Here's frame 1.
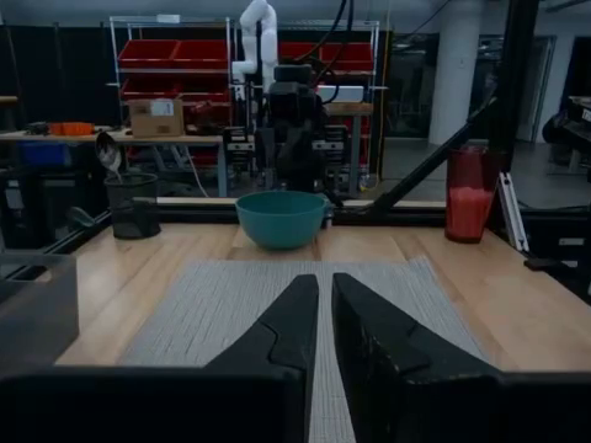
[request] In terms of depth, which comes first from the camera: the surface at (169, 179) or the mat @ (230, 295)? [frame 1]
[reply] the mat @ (230, 295)
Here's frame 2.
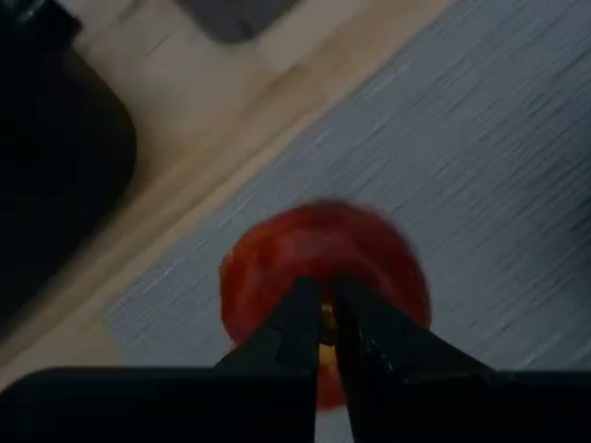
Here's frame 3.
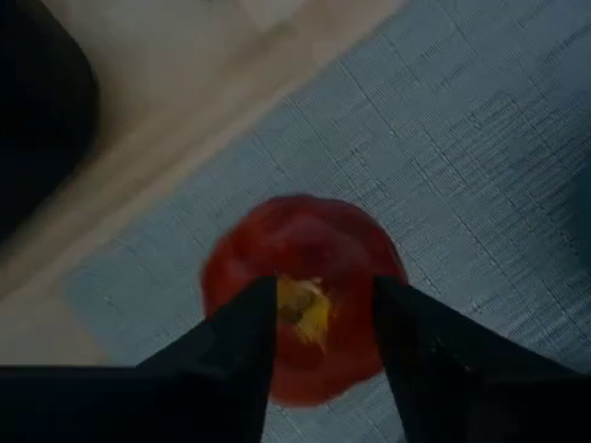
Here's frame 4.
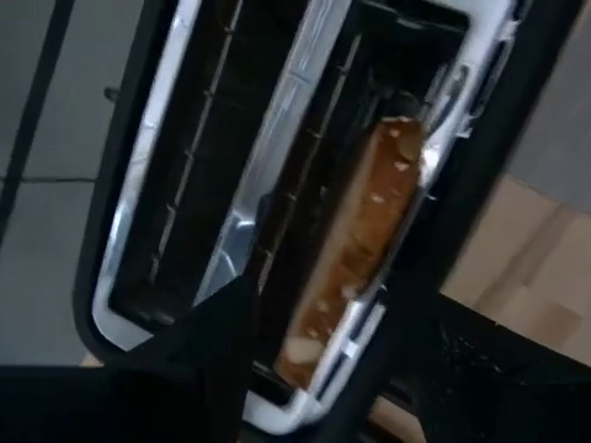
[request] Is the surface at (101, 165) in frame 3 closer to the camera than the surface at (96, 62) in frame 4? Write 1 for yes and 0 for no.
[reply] 1
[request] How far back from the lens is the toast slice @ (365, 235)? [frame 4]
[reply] 11.2 centimeters
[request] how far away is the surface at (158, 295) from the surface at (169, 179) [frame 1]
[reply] 370.4 centimeters
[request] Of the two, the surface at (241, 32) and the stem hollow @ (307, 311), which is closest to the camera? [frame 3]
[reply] the stem hollow @ (307, 311)
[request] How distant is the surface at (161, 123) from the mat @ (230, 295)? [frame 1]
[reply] 256.4 centimeters
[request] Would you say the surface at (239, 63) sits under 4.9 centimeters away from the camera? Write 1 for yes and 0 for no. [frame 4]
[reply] 0
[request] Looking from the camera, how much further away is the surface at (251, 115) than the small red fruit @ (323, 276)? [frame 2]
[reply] 11.0 centimeters
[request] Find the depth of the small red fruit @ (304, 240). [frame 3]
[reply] 12.1 centimeters
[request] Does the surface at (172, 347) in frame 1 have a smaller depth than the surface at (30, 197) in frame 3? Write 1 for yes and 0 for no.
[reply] 0
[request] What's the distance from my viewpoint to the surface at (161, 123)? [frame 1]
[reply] 279.3 centimeters
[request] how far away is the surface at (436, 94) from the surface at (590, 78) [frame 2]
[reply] 7.3 centimeters
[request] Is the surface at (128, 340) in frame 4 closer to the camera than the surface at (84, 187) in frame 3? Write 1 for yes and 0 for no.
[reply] 1
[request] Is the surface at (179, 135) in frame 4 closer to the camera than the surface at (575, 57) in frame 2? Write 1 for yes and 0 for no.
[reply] 1
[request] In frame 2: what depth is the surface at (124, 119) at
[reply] 21.0 centimeters
